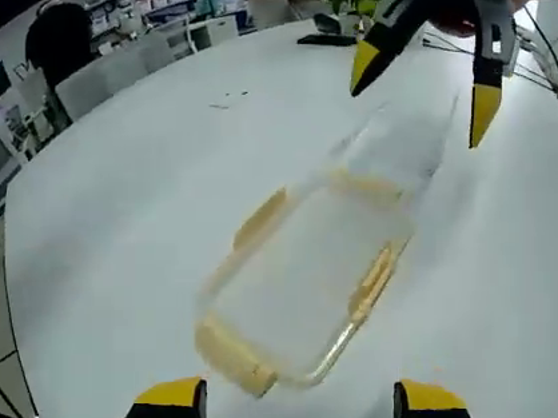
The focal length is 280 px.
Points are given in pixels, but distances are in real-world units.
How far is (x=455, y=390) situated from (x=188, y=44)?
339.5cm

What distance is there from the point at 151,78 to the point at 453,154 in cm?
87.9

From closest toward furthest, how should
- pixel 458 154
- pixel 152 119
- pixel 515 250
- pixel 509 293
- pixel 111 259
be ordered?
pixel 509 293, pixel 515 250, pixel 111 259, pixel 458 154, pixel 152 119

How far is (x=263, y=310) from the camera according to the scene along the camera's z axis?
0.620 feet

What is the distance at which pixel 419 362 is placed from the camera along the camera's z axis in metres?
0.14

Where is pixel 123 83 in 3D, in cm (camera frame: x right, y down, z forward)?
(-54.7, -46.1, 81.8)

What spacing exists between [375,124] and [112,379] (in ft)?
1.29

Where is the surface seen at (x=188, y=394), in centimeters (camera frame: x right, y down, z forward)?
(-3.3, 6.3, 8.0)

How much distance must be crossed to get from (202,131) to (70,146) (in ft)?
1.43

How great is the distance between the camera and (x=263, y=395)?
0.480 feet

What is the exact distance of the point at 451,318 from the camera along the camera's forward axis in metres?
0.16

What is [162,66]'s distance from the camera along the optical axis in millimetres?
899

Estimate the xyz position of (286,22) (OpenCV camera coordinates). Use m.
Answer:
(0.018, -1.101, 1.387)

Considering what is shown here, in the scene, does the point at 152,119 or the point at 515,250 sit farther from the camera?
the point at 152,119

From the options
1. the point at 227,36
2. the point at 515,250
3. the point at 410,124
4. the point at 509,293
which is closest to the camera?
the point at 509,293

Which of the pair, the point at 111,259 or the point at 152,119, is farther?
the point at 152,119

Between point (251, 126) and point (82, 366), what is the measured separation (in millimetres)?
347

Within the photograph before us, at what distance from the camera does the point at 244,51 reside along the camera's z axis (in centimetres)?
76.9

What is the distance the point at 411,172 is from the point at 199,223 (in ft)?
0.71

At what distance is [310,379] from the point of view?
0.15 metres

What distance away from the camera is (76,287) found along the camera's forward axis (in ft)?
0.77

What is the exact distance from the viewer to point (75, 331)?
19.7cm

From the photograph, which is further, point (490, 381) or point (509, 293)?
point (509, 293)
